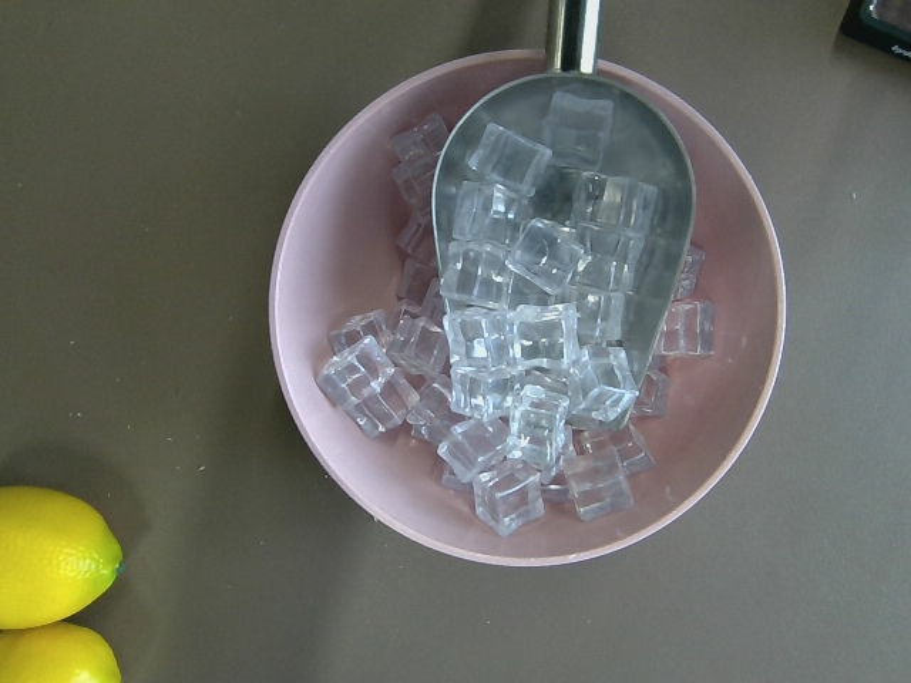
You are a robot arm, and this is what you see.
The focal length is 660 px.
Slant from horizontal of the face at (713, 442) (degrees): 80°
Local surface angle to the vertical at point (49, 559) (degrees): 52°
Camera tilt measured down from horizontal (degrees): 86°
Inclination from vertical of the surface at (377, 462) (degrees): 12°
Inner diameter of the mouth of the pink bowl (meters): 0.19 m
